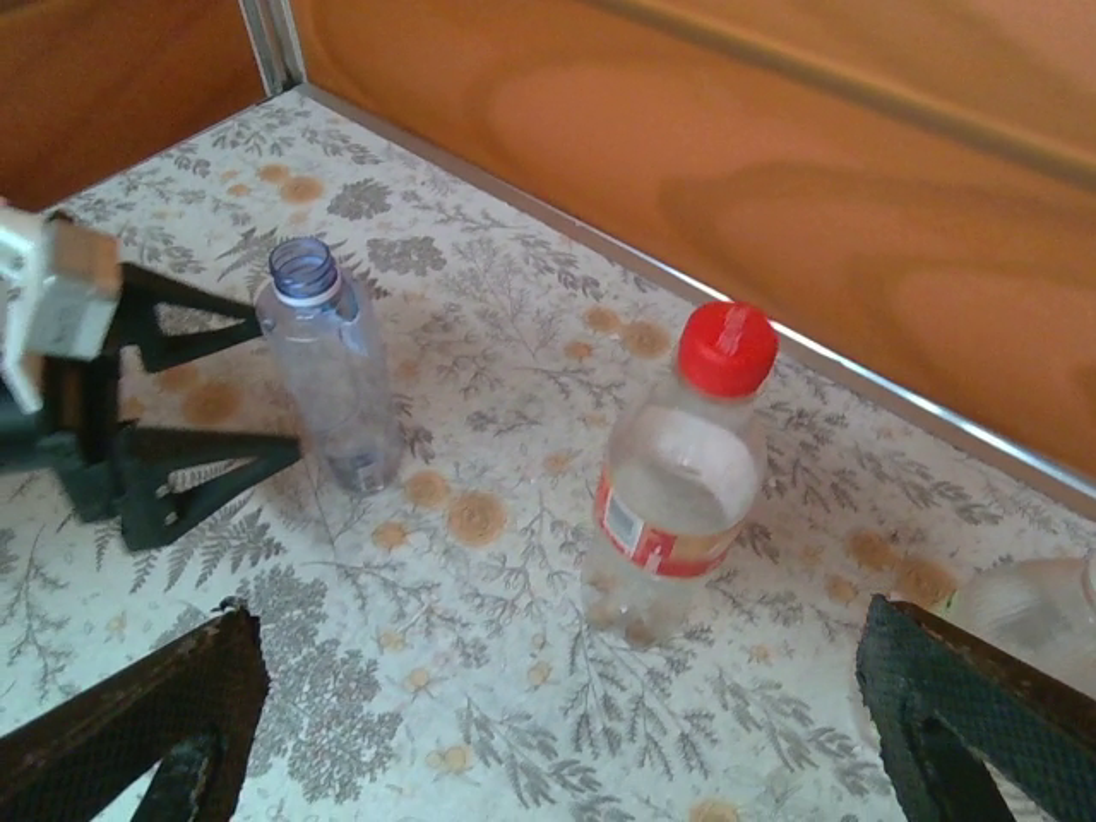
If you cut out the red cap @ column 728, row 341 and the bluish unlabelled bottle @ column 317, row 321 and pasted them in a row reversing their left-to-right order, which would be leftmost, the red cap @ column 728, row 341 or the bluish unlabelled bottle @ column 317, row 321?
[A] the bluish unlabelled bottle
[B] the red cap
B
A snug case is made for the bluish unlabelled bottle @ column 317, row 321 and another for the red cap @ column 728, row 341. Which case should the gripper reach for to store the bluish unlabelled bottle @ column 317, row 321, the bigger box or the smaller box?
[A] the bigger box
[B] the smaller box
A
Which of the bluish unlabelled bottle @ column 317, row 321 or the red cap @ column 728, row 341 could the wrist camera touch with a shorter straight move?
[A] the red cap
[B] the bluish unlabelled bottle
A
When carrying the bluish unlabelled bottle @ column 317, row 321 past obstacles, does the arm need more clearance than with the red cap @ column 728, row 341?
[A] no
[B] yes
B
Sweeping your eyes left to right across the picture, which one do you see second, the bluish unlabelled bottle @ column 317, row 321 or the red cap @ column 728, row 341?
[A] the bluish unlabelled bottle
[B] the red cap
B
If the picture were mirrored top-to-bottom, would the red-capped bottle @ column 682, row 471 then sit nearer the top edge than the bluish unlabelled bottle @ column 317, row 321?
[A] yes
[B] no
A
